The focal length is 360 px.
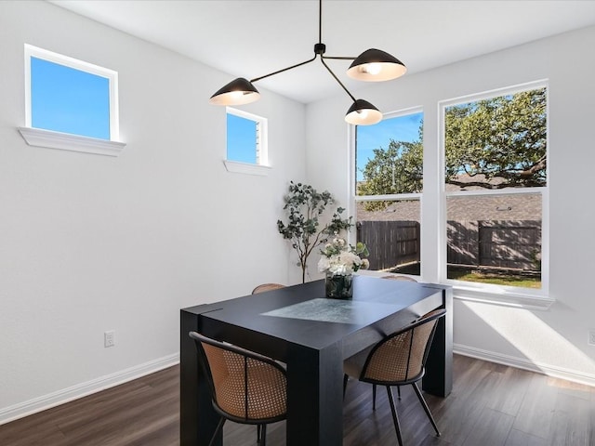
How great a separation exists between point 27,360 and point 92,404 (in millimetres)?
544

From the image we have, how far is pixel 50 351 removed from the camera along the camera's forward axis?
8.48 feet

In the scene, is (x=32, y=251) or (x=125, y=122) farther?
(x=125, y=122)

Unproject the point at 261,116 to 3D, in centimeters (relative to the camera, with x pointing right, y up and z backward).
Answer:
(-43, 128, -429)

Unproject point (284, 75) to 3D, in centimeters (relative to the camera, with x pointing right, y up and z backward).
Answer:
(-15, 162, -394)

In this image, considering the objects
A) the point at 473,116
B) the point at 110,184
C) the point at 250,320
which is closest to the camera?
the point at 250,320

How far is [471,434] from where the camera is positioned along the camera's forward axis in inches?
86.0

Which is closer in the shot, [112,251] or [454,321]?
[112,251]

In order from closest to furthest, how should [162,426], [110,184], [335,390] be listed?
[335,390]
[162,426]
[110,184]

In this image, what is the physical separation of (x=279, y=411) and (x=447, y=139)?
320cm

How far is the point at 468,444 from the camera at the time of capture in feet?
6.83

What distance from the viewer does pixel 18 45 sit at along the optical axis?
2451 millimetres

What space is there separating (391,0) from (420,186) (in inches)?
75.8

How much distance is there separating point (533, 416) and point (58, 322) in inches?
133

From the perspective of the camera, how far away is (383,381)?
6.47ft

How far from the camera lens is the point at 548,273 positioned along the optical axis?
3117 mm

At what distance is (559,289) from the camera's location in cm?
305

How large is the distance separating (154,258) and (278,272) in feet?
5.50

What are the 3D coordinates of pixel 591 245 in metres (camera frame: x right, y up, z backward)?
(2.38, -0.18, -2.89)

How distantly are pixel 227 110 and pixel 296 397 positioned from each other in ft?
10.6

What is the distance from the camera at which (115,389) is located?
111 inches

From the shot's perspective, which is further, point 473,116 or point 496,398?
point 473,116

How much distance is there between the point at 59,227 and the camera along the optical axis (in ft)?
8.63
